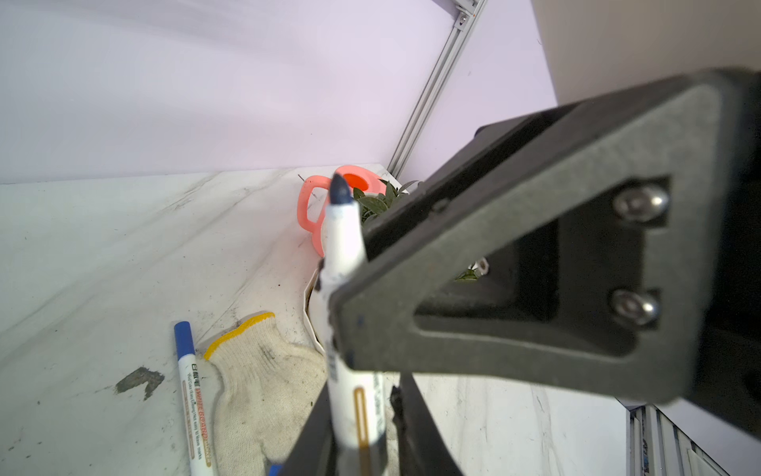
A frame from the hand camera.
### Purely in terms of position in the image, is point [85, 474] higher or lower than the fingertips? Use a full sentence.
In the image, point [85, 474] appears lower than the fingertips.

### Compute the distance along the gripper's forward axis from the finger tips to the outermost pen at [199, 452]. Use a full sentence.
The approach depth from the fingertips to the outermost pen at [199, 452] is about 5.8 centimeters.

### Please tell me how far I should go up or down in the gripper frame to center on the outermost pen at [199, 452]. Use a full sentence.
The gripper's vertical error to the outermost pen at [199, 452], expressed in its own frame, is 15.1 centimeters down.

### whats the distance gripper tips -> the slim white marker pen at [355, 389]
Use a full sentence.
From the end effector fingertips to the slim white marker pen at [355, 389] it is 3.7 centimeters.

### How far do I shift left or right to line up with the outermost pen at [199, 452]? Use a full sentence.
With respect to the gripper tips, the lateral displacement of the outermost pen at [199, 452] is 13.6 centimeters left.

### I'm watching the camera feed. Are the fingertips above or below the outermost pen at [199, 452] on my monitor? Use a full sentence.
The fingertips appear above the outermost pen at [199, 452] in the photo.

